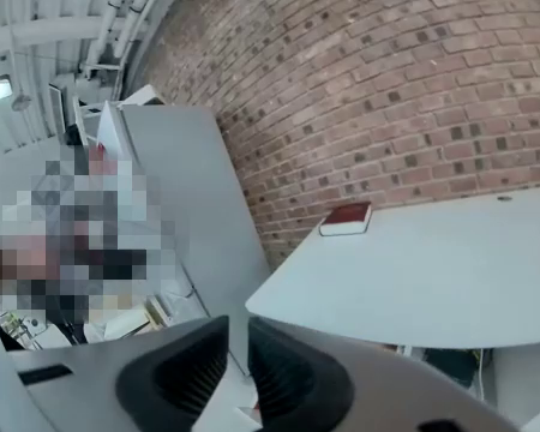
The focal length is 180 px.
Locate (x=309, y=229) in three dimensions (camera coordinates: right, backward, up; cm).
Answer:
(20.3, -93.6, -7.0)

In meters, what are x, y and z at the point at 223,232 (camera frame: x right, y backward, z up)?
(-0.223, -0.852, -0.078)

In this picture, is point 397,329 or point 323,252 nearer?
point 397,329

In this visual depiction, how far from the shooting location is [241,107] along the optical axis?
34.50 inches

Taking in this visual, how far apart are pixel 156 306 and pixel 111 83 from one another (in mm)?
2156

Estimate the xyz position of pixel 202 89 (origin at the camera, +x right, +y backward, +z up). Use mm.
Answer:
(-395, -951, 798)

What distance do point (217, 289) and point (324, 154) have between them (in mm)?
773

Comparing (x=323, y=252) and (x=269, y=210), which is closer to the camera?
(x=323, y=252)

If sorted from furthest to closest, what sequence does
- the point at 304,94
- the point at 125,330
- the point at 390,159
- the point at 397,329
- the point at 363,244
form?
the point at 125,330 → the point at 304,94 → the point at 390,159 → the point at 363,244 → the point at 397,329

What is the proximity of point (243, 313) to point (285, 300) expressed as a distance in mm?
608

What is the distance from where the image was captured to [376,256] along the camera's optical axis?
0.435m

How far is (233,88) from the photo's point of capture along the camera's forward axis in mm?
853

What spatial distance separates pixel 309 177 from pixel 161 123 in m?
0.707

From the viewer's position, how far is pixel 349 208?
0.725m

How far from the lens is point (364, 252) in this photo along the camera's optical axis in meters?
0.470

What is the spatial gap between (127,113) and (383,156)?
101.0 cm

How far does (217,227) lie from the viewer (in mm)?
829

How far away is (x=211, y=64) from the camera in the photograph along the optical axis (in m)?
0.848

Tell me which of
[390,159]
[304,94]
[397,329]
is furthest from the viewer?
[304,94]

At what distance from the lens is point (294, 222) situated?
0.970 m

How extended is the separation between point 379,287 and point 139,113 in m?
0.974

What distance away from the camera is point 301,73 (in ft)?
2.197

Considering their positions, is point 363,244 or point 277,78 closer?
point 363,244
